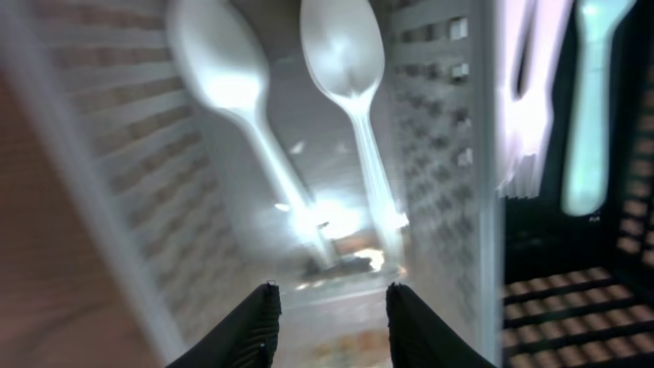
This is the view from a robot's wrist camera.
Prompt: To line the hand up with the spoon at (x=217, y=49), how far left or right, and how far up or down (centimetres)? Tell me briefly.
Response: Translate 5.6 cm to the left and 6.0 cm up.

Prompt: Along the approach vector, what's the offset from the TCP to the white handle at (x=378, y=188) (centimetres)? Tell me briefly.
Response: 10.6 cm from the fingertips.

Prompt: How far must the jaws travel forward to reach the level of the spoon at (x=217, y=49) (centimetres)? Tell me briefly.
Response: Roughly 10.7 cm.

